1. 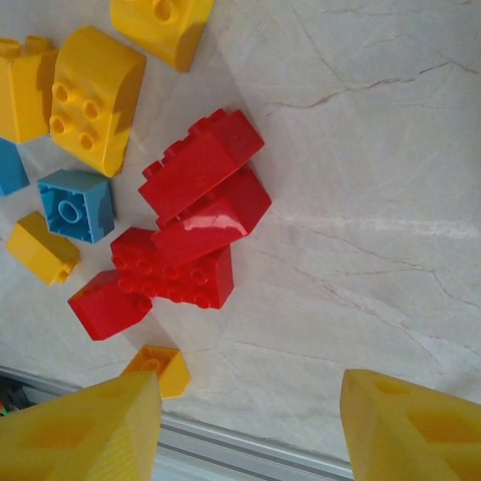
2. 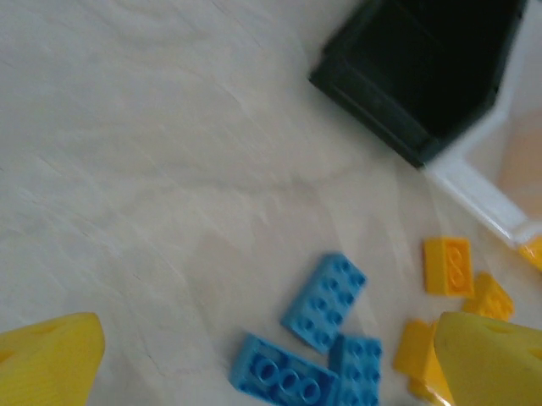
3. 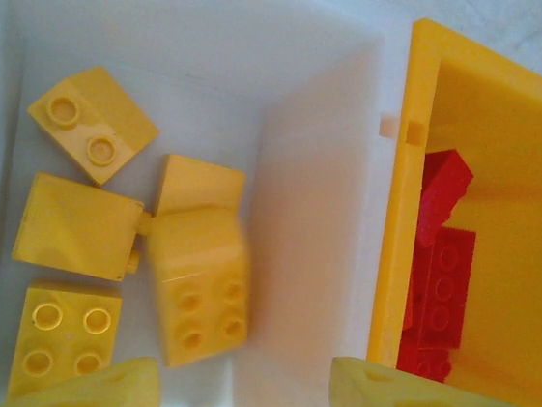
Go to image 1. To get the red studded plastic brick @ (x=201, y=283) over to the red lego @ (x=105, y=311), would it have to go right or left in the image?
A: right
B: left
B
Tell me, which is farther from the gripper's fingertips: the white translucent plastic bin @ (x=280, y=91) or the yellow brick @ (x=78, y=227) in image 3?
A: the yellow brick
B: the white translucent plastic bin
B
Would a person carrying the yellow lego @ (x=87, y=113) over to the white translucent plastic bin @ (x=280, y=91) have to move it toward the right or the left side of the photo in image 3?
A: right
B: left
A
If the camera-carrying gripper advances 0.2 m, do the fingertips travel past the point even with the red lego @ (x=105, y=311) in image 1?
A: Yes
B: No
A
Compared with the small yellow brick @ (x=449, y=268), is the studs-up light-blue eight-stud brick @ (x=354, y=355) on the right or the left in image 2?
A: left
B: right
A
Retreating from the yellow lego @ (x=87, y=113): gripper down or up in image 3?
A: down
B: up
A
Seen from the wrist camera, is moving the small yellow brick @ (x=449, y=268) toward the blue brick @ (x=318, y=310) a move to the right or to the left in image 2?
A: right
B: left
B
